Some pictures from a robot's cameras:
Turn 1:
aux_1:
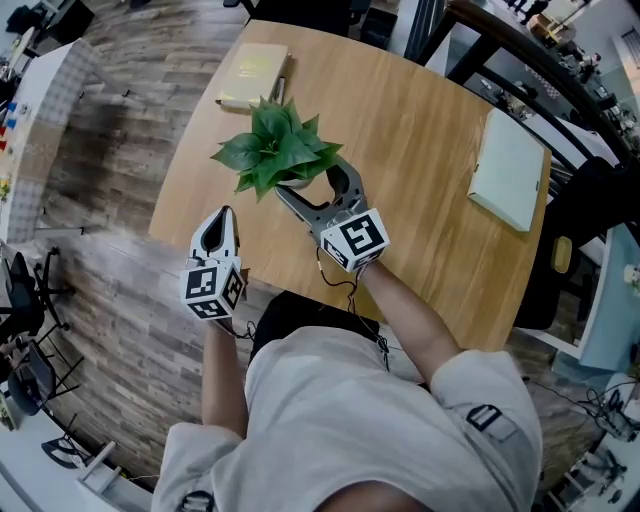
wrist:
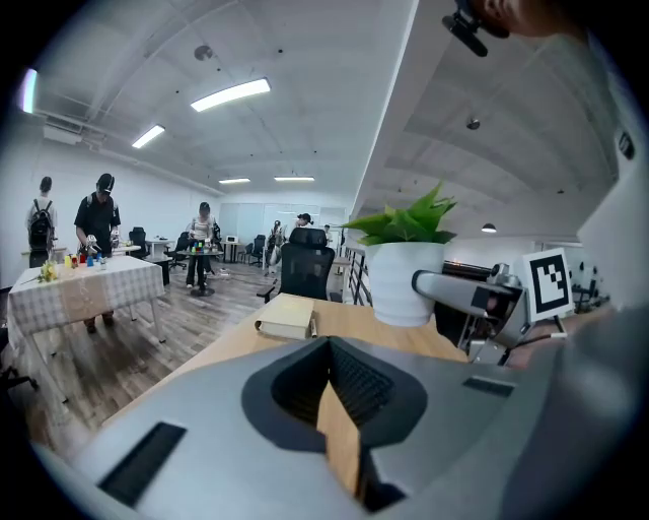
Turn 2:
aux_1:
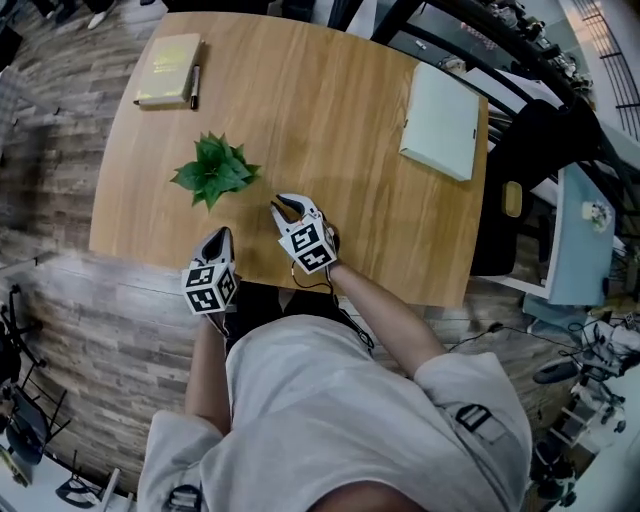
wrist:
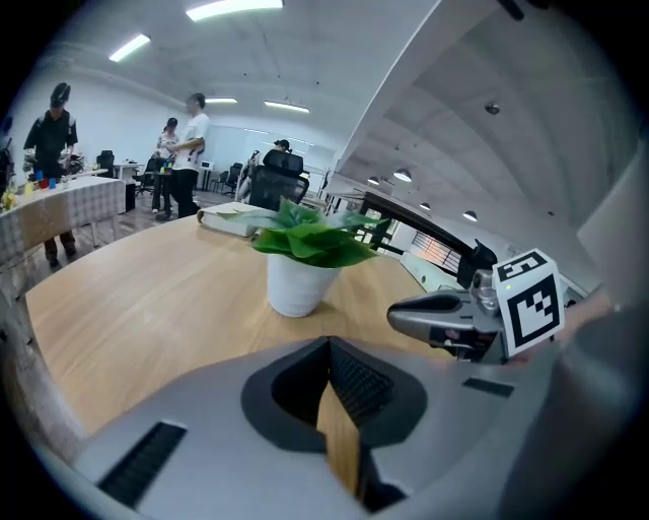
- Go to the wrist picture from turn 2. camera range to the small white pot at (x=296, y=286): 0.2 m
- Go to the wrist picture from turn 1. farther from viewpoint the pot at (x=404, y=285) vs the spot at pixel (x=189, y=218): The spot at pixel (x=189, y=218)
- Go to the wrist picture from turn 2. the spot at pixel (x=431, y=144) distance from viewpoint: 3.1 m
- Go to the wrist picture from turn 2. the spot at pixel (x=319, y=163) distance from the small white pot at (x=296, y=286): 5.4 m
